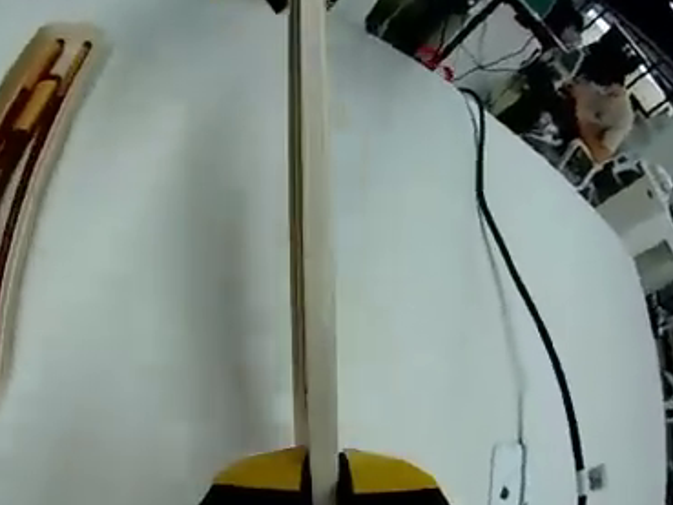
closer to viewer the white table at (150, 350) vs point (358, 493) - Point (358, 493).
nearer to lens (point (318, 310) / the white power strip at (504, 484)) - Point (318, 310).
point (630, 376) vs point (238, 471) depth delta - 34 centimetres.
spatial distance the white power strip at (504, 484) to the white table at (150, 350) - 25 centimetres.
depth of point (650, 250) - 241 centimetres.
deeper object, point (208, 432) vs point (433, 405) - Point (433, 405).
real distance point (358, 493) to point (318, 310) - 4 centimetres.
